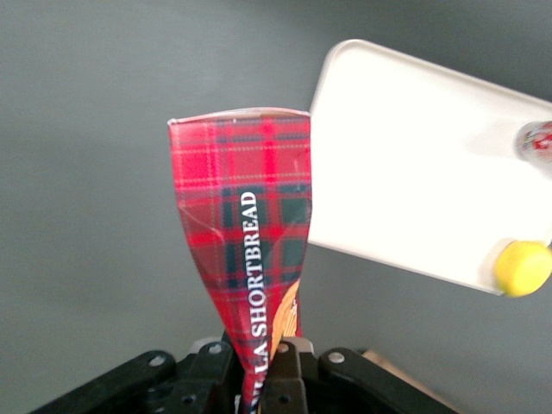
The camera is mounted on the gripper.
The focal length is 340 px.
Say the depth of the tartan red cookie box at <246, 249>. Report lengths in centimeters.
Around 9.4 centimeters
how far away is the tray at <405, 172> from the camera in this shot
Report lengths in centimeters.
Around 45.6 centimeters
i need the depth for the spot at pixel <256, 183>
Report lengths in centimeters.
Around 9.4 centimeters
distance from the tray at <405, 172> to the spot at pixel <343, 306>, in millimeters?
Around 212 millimeters
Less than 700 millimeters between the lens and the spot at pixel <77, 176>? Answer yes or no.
Yes
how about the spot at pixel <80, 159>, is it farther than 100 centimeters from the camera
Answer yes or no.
No
